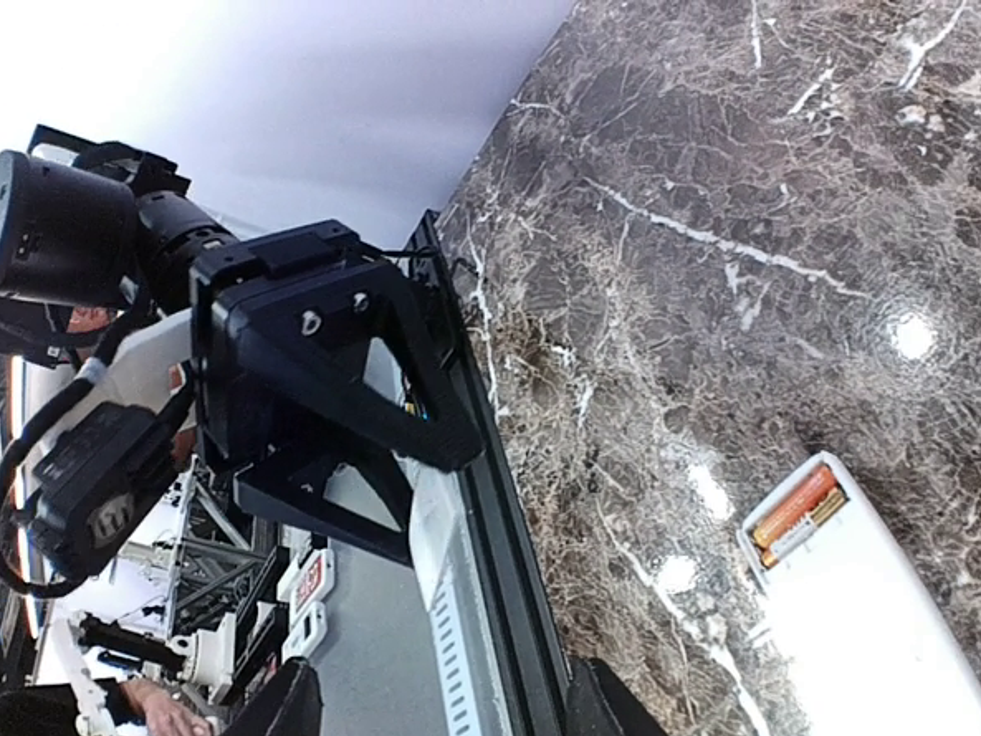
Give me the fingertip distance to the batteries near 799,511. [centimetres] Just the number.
17.1

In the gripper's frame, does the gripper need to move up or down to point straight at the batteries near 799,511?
down

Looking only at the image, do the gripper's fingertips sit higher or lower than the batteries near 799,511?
lower

